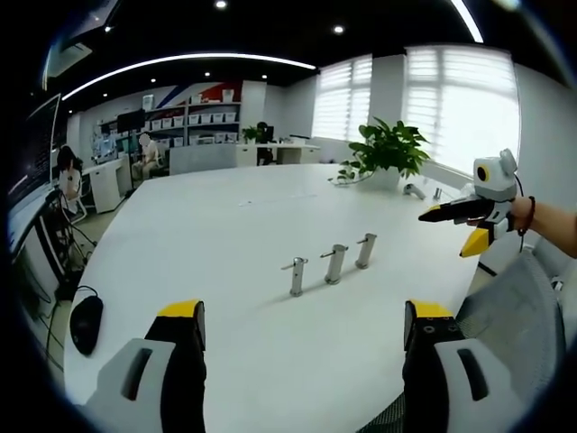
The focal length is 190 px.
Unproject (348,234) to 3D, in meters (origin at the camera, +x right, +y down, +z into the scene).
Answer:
(0.112, 0.034, 0.443)

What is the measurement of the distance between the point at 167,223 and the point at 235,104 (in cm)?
494.3

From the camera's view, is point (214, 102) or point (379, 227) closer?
point (379, 227)

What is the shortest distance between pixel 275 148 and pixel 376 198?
386.2 centimetres

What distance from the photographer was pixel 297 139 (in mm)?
3546

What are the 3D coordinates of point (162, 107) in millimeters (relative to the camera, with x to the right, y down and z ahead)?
(-3455, -2811, 3196)

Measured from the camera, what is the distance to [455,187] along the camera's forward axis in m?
1.701

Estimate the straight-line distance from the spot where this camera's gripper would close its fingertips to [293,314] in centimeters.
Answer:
13.8

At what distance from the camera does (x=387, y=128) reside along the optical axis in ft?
2.563

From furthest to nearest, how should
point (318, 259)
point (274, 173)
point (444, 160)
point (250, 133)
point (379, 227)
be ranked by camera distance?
1. point (250, 133)
2. point (444, 160)
3. point (274, 173)
4. point (379, 227)
5. point (318, 259)

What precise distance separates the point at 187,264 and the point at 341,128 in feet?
12.075

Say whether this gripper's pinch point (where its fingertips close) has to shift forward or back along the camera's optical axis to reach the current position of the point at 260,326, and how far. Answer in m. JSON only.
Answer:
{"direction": "forward", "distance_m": 0.096}

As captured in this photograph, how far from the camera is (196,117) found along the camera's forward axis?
3728 millimetres

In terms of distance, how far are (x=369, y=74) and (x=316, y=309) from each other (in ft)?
11.833

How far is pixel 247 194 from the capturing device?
25.58 inches

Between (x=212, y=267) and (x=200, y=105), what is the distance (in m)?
5.066

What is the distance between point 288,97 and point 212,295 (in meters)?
5.702

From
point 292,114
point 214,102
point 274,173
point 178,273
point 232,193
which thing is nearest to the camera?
point 178,273

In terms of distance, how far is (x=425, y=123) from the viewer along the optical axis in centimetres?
184.4

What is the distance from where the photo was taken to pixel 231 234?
404 millimetres

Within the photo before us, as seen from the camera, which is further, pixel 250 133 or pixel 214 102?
pixel 214 102

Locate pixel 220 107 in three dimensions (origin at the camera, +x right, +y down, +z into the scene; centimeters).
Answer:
(-207.3, -289.2, 397.2)

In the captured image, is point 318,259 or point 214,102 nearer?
point 318,259

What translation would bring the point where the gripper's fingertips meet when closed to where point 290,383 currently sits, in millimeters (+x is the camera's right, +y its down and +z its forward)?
(-14, 111, 29)

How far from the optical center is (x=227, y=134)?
14.156 ft

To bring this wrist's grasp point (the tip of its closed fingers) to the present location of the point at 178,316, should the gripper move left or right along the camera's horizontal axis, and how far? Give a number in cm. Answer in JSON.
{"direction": "left", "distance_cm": 6.9}

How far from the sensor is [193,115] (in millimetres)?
3667
